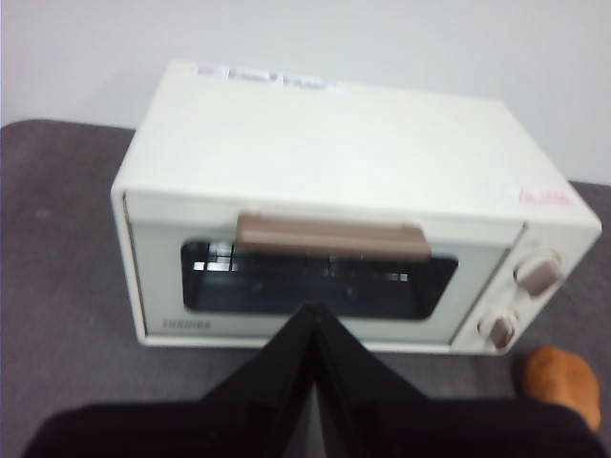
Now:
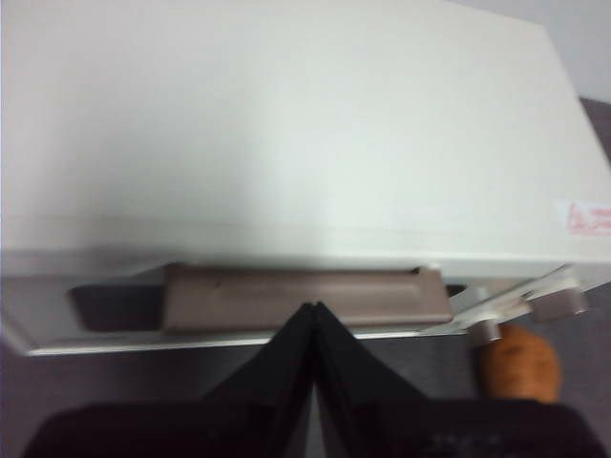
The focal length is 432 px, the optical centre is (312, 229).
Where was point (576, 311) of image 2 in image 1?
[558, 277]
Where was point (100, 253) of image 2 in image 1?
[203, 200]
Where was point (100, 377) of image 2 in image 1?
[187, 374]
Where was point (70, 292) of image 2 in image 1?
[180, 248]
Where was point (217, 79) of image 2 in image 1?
[271, 130]
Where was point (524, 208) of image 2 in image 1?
[484, 190]
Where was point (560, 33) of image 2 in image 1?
[559, 131]
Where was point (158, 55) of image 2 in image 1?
[238, 121]
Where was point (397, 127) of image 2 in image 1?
[387, 150]
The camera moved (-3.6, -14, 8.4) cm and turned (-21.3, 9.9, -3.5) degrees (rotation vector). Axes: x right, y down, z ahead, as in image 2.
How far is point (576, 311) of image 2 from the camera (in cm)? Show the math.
In image 1: (558, 277)
Lens distortion: small
Corrected for the turn = (558, 277) rotated by (21.3, -9.9, 3.5) degrees = (472, 128)
Shift in y = 128 − 311 = -183 px
Pixels from centre = 128 − 229 = -101 px
Depth = (focal length × move down − pixels from centre × move ahead) ÷ shift = (432 × (-14) − (-101) × 8.4) ÷ (-183) = (-6048 − (-848.4)) ÷ (-183) = -5199.6 ÷ (-183) = 28.4 cm
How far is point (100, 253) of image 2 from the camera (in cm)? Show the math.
In image 1: (203, 200)
Lens distortion: small
Corrected for the turn = (203, 200) rotated by (21.3, -9.9, 3.5) degrees = (109, 7)
Shift in y = 7 − 253 = -246 px
Pixels from centre = 7 − 229 = -222 px
Depth = (focal length × move down − pixels from centre × move ahead) ÷ shift = (432 × (-14) − (-222) × 8.4) ÷ (-246) = (-6048 − (-1864.8)) ÷ (-246) = -4183.2 ÷ (-246) = 17.0 cm
